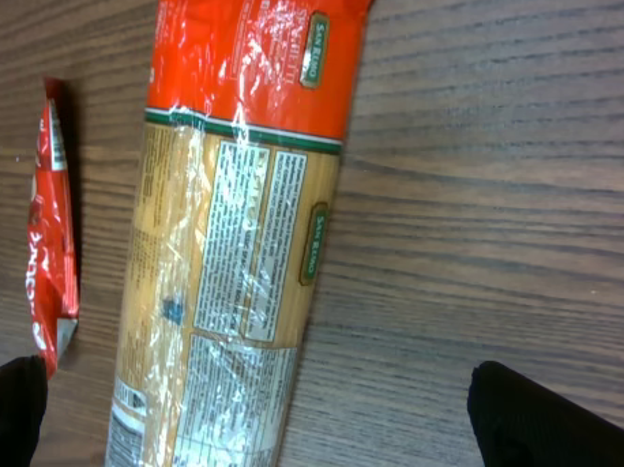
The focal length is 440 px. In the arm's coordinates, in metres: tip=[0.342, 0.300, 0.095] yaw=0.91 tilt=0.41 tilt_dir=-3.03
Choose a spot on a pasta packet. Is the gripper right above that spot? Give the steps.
Pasta packet: pixel (236, 249)
Where the gripper would land: (330, 270)
Offset right in the picture: about -0.031 m
Offset up in the picture: about 0.014 m
Picture right, in the arm's axes = (cos(yaw), sin(yaw)) = (cos(0.91), sin(0.91)) = (0.614, 0.790)
Picture up, in the arm's axes = (-sin(yaw), cos(yaw)) = (-0.790, 0.614)
Move = offset right * picture right + offset up * picture up = -0.031 * (0.614, 0.790) + 0.014 * (-0.790, 0.614) = (-0.030, -0.016) m
Goal = tip + move = (0.342, 0.300) + (-0.030, -0.016) = (0.312, 0.284) m
Length of the move = sqrt((-0.030)^2 + (-0.016)^2) = 0.034 m
Lined up (within 0.02 m)? 0.034 >= 0.02, so no
